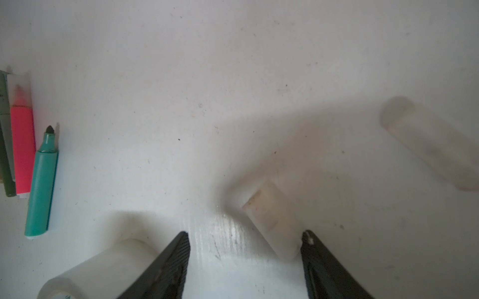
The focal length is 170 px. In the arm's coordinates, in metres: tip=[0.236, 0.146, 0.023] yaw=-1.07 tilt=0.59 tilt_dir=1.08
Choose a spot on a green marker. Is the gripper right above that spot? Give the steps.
Green marker: pixel (47, 153)
Where the gripper would land: (251, 228)
Offset right in the picture ≈ -0.216 m
Offset up in the picture ≈ 0.045 m
Picture right, in the arm's axes = (cos(yaw), sin(yaw)) = (cos(-1.07), sin(-1.07)) = (0.480, -0.877)
Picture up, in the arm's axes = (-sin(yaw), cos(yaw)) = (0.877, 0.480)
Move = offset right × picture right + offset up × picture up = -0.216 × (0.480, -0.877) + 0.045 × (0.877, 0.480) = (-0.064, 0.211) m
Goal = tip + move = (0.236, 0.146) + (-0.064, 0.211) = (0.172, 0.357) m
Distance to move = √((-0.064)² + 0.211²) = 0.220 m
Lined up (within 0.02 m)? 0.220 ≥ 0.02, so no
